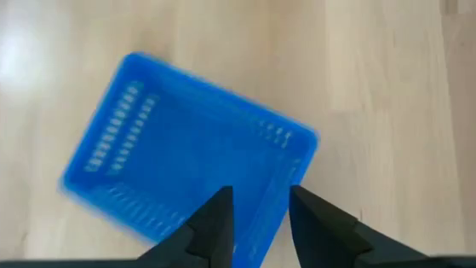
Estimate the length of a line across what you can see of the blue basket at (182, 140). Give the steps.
Physical size ≈ 11.4 cm
Edges: (152, 239), (226, 91)
Size in pixels = √((226 - 152)² + (239 - 91)²) = 165 px
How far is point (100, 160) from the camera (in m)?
0.23
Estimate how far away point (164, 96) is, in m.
0.26
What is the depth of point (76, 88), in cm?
27.2
